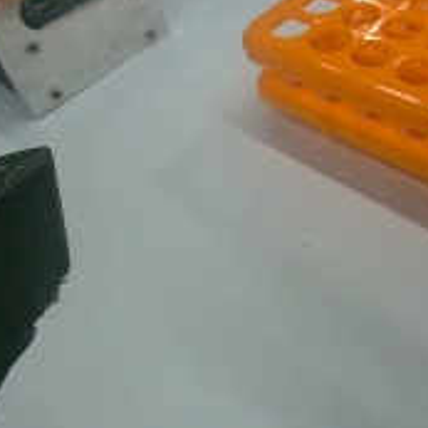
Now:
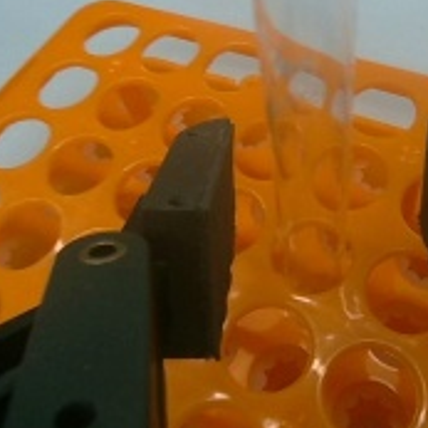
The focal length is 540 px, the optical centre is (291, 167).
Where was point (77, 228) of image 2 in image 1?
[390, 15]
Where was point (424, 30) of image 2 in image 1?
out of view
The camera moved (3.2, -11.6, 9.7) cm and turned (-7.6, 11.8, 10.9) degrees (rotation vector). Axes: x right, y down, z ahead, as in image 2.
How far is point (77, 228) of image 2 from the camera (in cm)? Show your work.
In image 1: (390, 15)
Lens distortion: small
Corrected for the turn = (390, 15) rotated by (7.6, -11.8, -10.9) degrees = (242, -70)
Shift in y = -70 - 228 = -298 px
Pixels from centre = -70 - 167 = -237 px
Depth = (focal length * move down - pixels from centre * move ahead) / shift = (540 * (-11.6) - (-237) * 9.7) / (-298) = (-6264 - (-2298.9)) / (-298) = -3965.1 / (-298) = 13.3 cm
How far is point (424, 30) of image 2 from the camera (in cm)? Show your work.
In image 1: out of view, so can't triangulate
Depth by eye: about 22.7 cm
